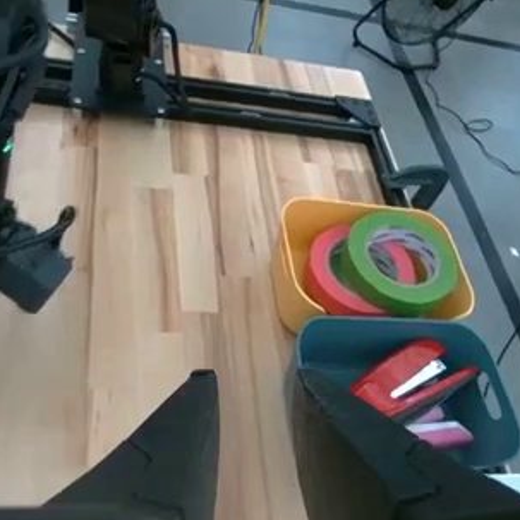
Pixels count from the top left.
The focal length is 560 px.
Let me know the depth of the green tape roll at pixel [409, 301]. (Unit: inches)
~22in
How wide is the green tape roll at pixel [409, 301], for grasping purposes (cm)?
~12cm
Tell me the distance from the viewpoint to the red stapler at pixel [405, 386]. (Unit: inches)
~20in
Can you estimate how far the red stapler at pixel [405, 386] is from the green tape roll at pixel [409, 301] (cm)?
~9cm
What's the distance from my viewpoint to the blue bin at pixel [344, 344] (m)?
~0.56m
